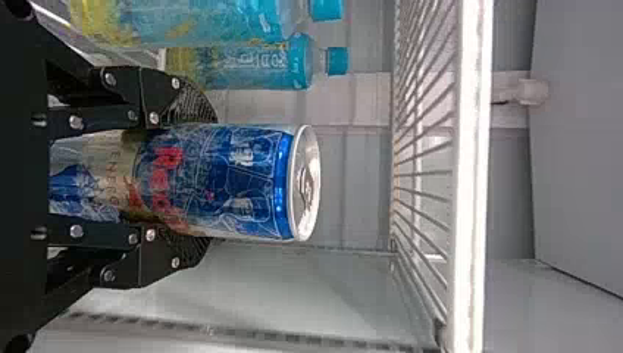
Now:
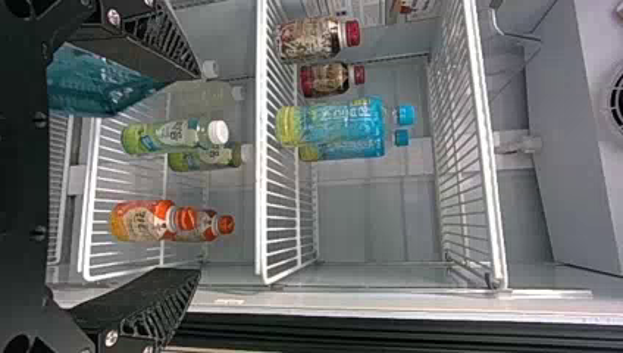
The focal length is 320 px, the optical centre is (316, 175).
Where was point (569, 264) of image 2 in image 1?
[556, 268]
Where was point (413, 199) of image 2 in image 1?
[357, 160]
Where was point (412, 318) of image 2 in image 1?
out of view
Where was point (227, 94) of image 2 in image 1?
out of view
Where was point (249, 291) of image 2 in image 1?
out of view
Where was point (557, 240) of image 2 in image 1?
[546, 233]
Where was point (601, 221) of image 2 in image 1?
out of view
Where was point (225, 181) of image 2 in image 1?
hidden
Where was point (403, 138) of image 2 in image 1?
[338, 62]
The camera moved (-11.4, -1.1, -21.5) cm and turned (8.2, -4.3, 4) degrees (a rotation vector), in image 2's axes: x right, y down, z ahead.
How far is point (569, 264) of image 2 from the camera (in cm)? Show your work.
In image 1: (556, 268)
Lens distortion: small
Corrected for the turn = (556, 268) rotated by (-8.2, 4.3, -4) degrees = (619, 308)
Disparity in x = 619 - 569 = 50 px
Pixels from centre = 619 - 316 = 303 px
Depth = (focal length * move right - pixels from centre * move ahead) / disparity = (320 * (-11.4) - 303 * (-21.5)) / 50 = (-3648 - (-6514.5)) / 50 = 2866.5 / 50 = 57.3 cm
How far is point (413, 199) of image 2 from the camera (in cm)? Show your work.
In image 1: (357, 160)
Lens distortion: small
Corrected for the turn = (357, 160) rotated by (-8.2, 4.3, -4) degrees = (382, 202)
Disparity in x = 382 - 413 = -31 px
Pixels from centre = 382 - 316 = 66 px
Depth = (focal length * move right - pixels from centre * move ahead) / disparity = (320 * (-11.4) - 66 * (-21.5)) / (-31) = (-3648 - (-1419)) / (-31) = -2229 / (-31) = 71.9 cm
